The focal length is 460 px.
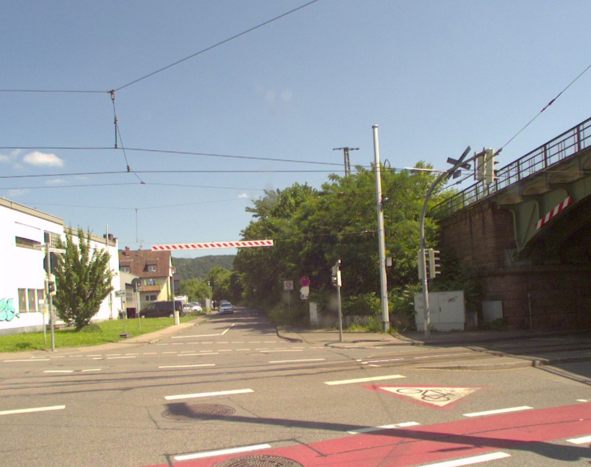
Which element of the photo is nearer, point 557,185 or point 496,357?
point 496,357

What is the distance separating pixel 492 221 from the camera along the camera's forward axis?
22.3 metres

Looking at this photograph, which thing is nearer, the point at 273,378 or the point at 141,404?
the point at 141,404

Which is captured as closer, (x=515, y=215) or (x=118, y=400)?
(x=118, y=400)

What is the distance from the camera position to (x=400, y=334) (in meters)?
20.6

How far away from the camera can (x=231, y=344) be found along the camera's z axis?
1932 centimetres

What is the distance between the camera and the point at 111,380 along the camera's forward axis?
9.14 metres

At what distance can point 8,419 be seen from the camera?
5.70 metres

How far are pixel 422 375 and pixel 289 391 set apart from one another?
2.83 m

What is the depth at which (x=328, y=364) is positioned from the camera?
1080 cm

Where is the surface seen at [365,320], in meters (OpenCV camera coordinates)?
(3.38, 4.37, 23.41)

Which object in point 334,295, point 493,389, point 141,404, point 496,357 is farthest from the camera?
point 334,295

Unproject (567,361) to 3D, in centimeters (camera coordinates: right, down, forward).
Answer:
(578, 279, 1054)

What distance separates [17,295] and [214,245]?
51.0ft

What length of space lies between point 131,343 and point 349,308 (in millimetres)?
11036

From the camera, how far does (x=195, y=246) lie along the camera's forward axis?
20.4 metres

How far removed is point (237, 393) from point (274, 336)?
50.6ft

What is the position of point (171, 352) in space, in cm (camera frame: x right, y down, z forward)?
(-466, 435, 1637)

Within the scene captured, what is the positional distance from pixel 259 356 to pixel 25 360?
326 inches

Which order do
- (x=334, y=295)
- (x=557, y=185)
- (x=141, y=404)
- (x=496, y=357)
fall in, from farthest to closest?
(x=334, y=295)
(x=557, y=185)
(x=496, y=357)
(x=141, y=404)

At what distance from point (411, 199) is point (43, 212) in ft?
80.0

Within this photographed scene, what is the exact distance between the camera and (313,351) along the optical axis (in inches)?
604

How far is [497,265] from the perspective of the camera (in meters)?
21.9
